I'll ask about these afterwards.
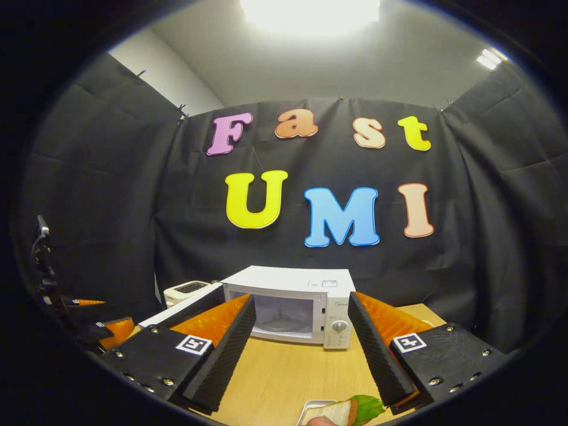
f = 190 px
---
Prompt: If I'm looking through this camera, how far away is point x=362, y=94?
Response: roughly 180.1 centimeters

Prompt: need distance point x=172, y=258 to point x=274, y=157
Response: roughly 84.8 centimeters

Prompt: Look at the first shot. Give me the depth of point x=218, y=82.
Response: roughly 175.4 centimeters

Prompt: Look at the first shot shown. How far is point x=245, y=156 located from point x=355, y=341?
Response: roughly 105.8 centimeters

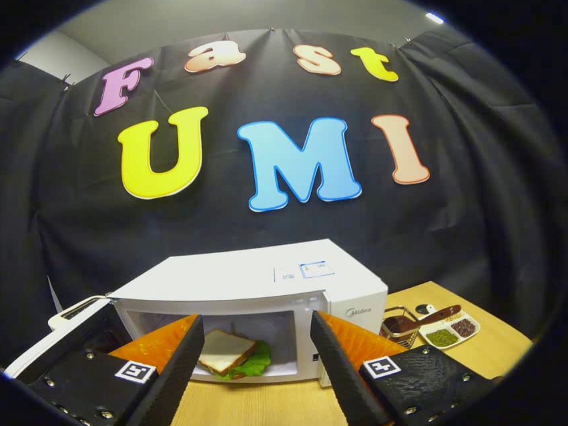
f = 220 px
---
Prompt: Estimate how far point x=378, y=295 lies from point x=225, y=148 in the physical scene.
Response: roughly 56.2 centimeters

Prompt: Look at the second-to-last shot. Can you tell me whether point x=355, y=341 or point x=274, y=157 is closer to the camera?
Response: point x=355, y=341

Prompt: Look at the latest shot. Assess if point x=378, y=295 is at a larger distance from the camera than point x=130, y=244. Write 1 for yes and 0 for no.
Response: 0

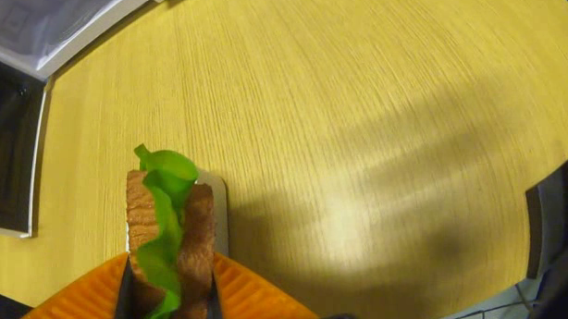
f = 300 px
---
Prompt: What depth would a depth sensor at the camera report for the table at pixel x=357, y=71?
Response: roughly 23.1 centimeters

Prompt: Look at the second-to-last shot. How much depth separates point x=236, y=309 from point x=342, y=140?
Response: roughly 40.4 centimeters

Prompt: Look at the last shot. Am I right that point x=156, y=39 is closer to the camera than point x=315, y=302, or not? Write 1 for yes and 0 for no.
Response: 0

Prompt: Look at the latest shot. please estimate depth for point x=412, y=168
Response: roughly 19.8 centimeters

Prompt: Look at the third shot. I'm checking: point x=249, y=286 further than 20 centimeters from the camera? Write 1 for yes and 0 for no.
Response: 0

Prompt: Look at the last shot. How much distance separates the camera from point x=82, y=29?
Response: roughly 35.1 centimeters

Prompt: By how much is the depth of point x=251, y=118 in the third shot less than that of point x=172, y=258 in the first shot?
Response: 66.2 centimeters

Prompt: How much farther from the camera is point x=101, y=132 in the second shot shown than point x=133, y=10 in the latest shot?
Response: 16.4 centimeters

